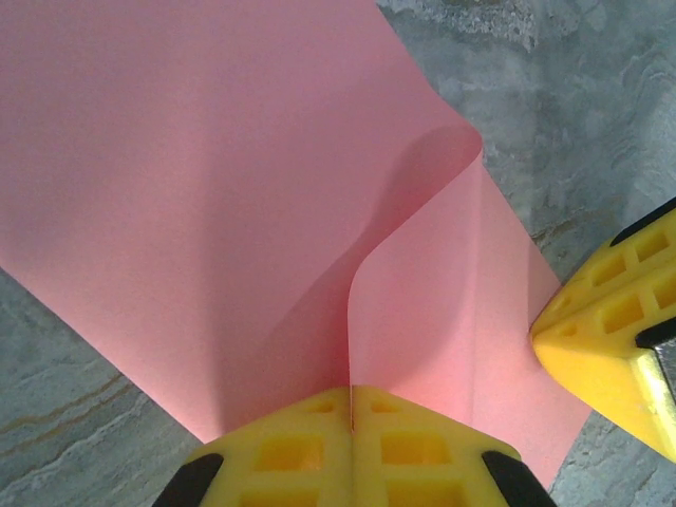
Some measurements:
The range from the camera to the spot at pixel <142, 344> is 8 centimetres.
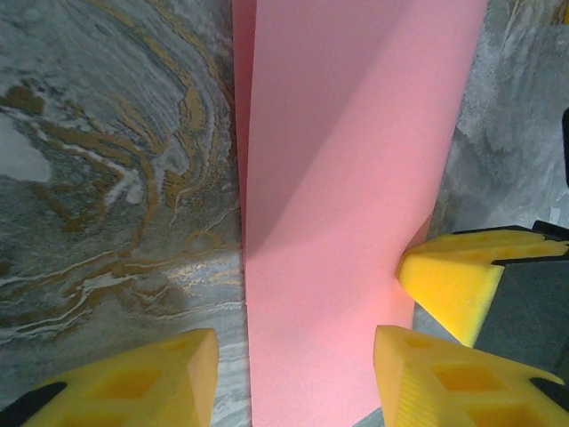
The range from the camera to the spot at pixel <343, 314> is 15 centimetres.
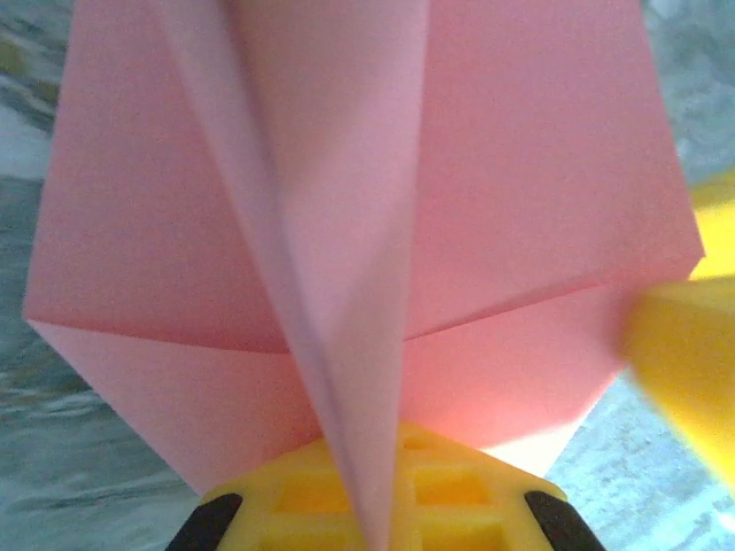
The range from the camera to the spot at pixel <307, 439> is 8 centimetres.
